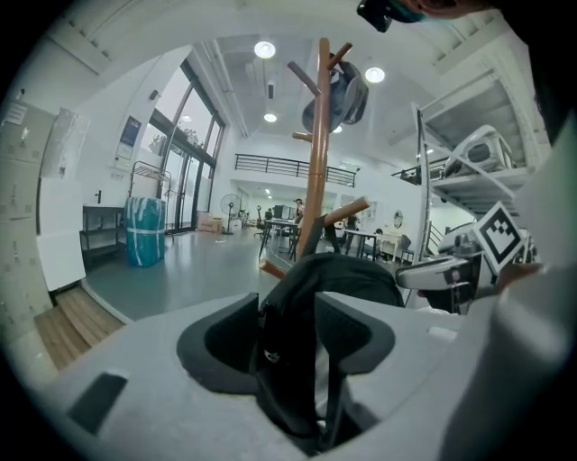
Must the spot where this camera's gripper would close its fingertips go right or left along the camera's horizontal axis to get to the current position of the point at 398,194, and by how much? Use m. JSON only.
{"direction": "right", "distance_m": 3.681}

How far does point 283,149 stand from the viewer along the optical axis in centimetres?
573.8

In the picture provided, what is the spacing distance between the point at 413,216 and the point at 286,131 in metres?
5.981

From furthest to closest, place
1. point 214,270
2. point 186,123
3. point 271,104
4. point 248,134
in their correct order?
point 248,134 → point 271,104 → point 186,123 → point 214,270

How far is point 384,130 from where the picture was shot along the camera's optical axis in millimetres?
3880

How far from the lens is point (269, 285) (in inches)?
62.39

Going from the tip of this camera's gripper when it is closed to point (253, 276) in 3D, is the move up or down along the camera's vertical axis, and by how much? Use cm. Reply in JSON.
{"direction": "down", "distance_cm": 60.7}

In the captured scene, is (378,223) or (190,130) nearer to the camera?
(190,130)

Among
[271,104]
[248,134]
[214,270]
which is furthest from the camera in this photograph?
[248,134]

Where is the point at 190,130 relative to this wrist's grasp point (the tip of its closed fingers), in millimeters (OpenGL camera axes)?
(-2750, 2817, -2709)

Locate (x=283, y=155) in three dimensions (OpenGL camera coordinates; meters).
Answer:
(-0.244, 3.361, -5.787)

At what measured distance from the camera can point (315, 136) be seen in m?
0.229

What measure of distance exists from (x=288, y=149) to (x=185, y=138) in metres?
4.287

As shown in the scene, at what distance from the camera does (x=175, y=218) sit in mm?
3055

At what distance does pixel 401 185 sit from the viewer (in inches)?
148.15

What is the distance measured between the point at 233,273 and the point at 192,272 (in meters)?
0.559

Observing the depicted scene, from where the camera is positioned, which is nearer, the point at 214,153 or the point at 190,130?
the point at 190,130

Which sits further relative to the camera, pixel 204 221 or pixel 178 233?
pixel 204 221

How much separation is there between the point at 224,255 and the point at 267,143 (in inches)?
216.76

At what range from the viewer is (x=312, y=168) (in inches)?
9.46

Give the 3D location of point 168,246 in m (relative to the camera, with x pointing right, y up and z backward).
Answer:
(-2.438, -0.358, -2.217)

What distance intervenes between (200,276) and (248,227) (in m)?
4.211

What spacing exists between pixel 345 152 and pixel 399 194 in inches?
117.97

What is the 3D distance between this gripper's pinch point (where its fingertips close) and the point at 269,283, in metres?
1.699

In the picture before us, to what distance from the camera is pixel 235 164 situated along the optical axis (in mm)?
5567

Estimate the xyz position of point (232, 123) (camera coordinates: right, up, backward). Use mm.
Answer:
(-2312, 4292, -4519)

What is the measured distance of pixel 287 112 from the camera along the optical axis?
14.217 ft
